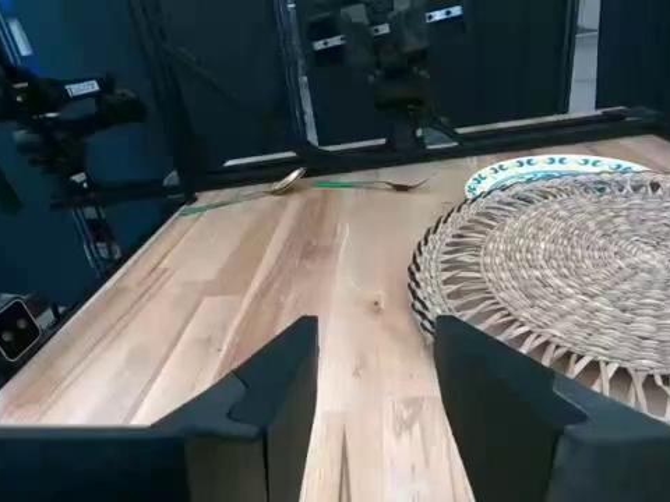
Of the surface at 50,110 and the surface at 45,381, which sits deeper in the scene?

The surface at 50,110

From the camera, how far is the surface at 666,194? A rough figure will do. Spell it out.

Forty-nine centimetres

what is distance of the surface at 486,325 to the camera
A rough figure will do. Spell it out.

Thirty-four centimetres

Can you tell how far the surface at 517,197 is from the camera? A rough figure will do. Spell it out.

Fifty centimetres

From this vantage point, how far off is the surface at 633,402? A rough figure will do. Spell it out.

Twenty-six centimetres

